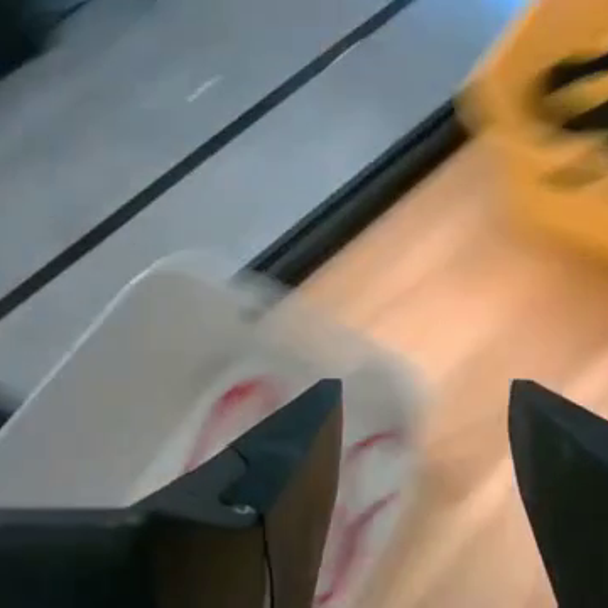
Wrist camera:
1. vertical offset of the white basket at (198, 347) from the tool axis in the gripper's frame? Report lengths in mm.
52 millimetres down.
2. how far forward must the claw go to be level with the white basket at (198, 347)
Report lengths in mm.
145 millimetres.
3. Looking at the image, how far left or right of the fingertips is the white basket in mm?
98 millimetres to the left.
